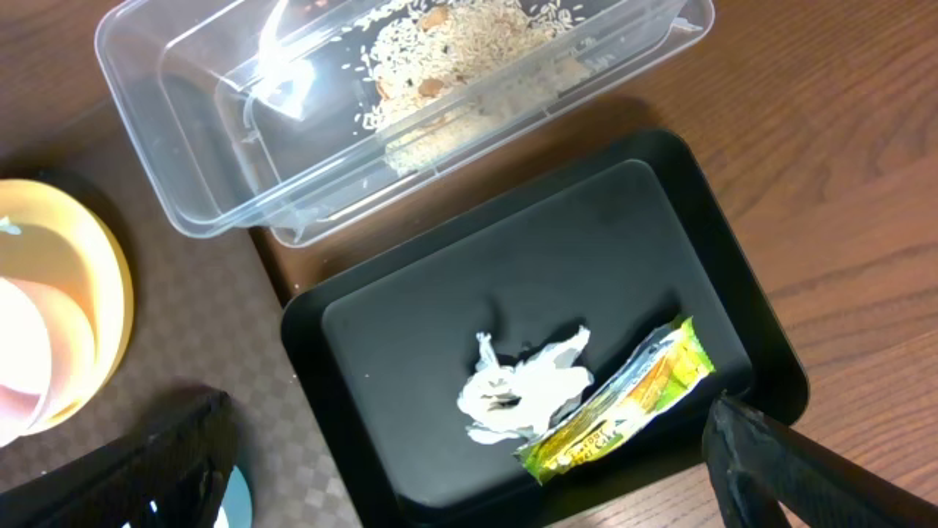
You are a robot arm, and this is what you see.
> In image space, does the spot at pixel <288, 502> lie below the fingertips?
yes
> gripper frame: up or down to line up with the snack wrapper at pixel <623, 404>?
down
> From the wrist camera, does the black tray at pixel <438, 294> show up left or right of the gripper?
left
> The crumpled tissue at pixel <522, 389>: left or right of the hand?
right
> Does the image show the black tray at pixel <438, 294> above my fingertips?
yes
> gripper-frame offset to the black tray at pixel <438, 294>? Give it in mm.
19 millimeters to the left / 82 millimeters down / 213 millimeters forward
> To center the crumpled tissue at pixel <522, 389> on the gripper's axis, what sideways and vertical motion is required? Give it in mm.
35 millimeters to the right / 126 millimeters down
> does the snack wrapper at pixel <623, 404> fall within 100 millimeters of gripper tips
no
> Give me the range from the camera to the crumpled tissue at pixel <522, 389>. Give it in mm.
299 millimeters
